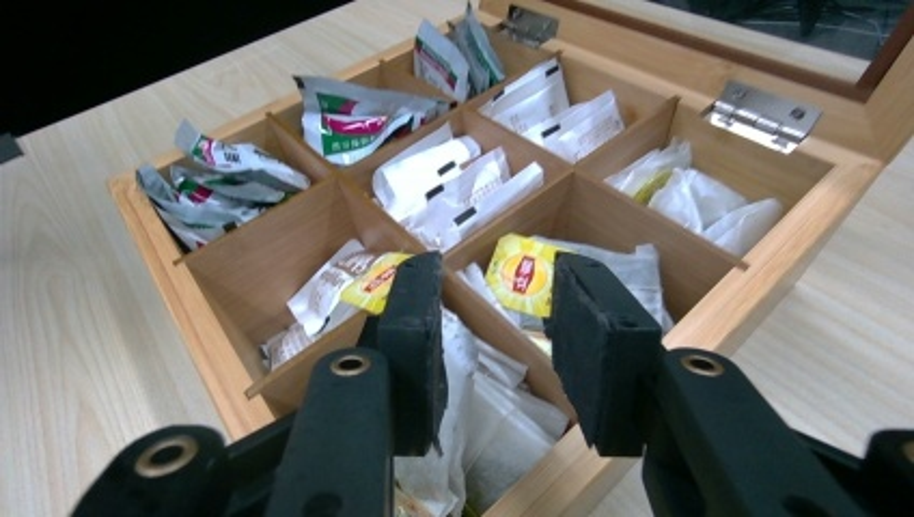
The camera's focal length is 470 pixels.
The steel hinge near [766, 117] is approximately 2 centimetres in width.
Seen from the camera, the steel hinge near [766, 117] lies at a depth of 20 centimetres.
